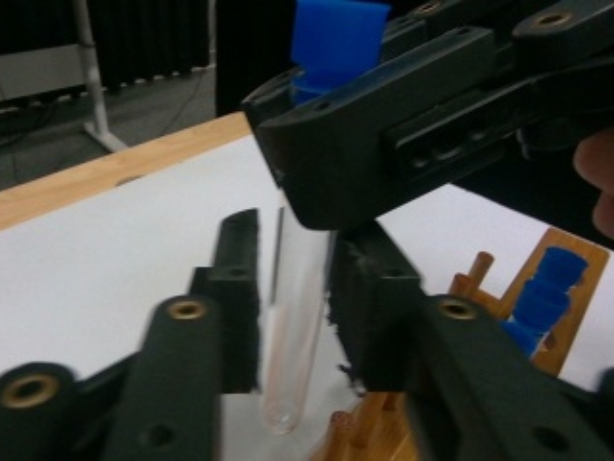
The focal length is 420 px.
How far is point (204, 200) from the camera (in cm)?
41.4
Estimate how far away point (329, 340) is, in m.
0.290
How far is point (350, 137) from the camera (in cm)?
7.1
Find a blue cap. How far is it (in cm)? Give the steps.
Pixel: (336, 24)
Endpoints: (292, 51), (378, 51)
Size in the image = 378 - 292 = 86 px
Physical size: about 1.6 cm
Depth = focal length * physical size / size in the image = 420 * 1.6 / 86 = 7.8 cm
